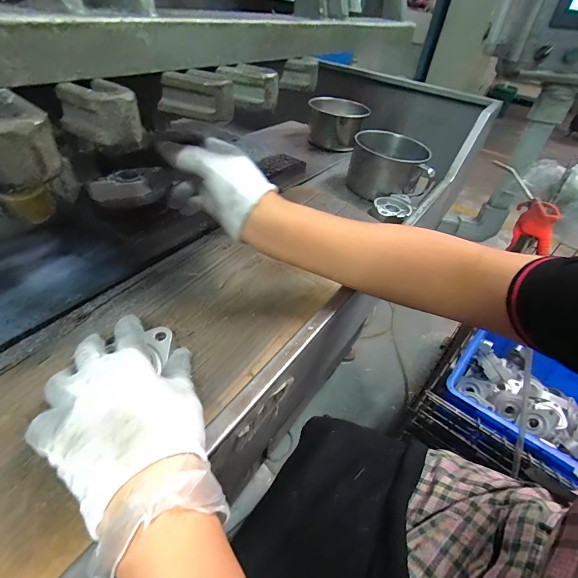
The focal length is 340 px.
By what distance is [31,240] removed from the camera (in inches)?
16.90

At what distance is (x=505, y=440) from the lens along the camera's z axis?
2.252 feet

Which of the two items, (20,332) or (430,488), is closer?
(20,332)

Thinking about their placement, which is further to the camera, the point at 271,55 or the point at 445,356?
the point at 445,356

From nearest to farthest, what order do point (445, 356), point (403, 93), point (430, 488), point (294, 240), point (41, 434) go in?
point (41, 434) → point (294, 240) → point (430, 488) → point (403, 93) → point (445, 356)

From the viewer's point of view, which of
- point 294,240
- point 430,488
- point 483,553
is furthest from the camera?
point 430,488

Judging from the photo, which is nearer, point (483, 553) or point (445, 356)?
point (483, 553)

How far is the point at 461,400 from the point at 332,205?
534 millimetres

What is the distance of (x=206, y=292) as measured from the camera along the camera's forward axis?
14.83 inches

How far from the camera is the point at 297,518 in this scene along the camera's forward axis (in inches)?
20.28

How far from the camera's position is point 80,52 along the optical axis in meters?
0.197

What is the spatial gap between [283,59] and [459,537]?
582 mm

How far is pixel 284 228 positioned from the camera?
1.012 feet

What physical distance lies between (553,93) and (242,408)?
3.655ft

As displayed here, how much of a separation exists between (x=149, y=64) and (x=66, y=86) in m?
0.064

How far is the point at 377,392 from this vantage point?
1.300m

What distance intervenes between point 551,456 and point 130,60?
0.901 meters

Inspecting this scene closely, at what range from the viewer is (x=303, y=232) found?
12.26 inches

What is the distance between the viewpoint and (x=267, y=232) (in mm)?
312

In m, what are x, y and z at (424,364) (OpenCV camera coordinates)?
(0.575, 0.320, 1.420)

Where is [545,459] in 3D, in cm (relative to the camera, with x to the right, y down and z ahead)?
(50.6, 33.5, 65.9)

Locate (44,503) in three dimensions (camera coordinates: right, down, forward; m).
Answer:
(-0.166, 0.146, 0.226)

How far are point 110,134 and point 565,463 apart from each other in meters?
0.897
